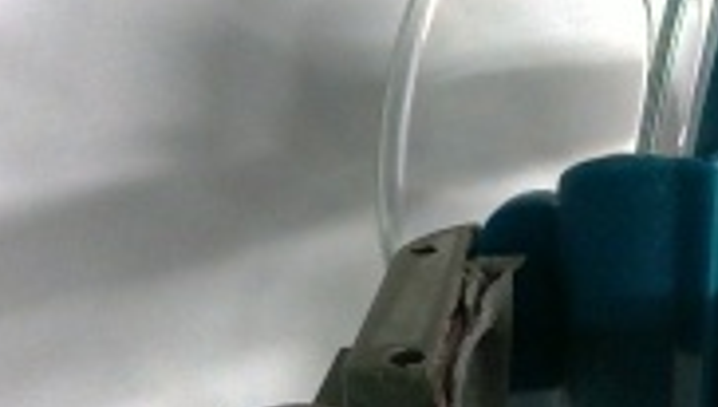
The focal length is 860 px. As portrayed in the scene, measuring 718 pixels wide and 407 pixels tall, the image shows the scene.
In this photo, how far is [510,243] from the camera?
4.39 inches

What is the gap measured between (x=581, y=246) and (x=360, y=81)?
165 mm

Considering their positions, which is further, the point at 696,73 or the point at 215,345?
the point at 215,345

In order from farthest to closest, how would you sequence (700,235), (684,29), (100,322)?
(100,322), (684,29), (700,235)

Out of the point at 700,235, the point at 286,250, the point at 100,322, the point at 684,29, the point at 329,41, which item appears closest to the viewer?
the point at 700,235

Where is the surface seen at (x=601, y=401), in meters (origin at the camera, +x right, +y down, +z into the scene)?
(0.029, 0.023, 0.098)

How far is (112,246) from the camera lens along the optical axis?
194 mm

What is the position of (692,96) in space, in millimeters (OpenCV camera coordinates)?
(41, -13, 101)

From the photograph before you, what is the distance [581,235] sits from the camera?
0.314 feet

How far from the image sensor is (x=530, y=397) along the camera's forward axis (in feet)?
0.37

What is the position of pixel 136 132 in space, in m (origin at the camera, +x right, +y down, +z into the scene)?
(-0.048, -0.015, 0.207)

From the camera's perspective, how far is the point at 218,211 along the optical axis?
0.21 metres

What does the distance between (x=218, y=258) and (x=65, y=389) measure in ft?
0.15

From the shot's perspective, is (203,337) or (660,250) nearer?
(660,250)

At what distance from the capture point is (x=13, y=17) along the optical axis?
0.649 ft

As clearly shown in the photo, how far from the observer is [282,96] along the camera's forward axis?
235mm

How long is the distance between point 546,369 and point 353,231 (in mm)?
132

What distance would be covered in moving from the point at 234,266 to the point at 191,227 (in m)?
0.01

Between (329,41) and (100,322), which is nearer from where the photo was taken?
(100,322)

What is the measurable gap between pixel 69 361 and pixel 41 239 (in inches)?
0.98

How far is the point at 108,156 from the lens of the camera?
0.657 feet

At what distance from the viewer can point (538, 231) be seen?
10.9 centimetres

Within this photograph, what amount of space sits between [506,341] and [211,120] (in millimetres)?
138
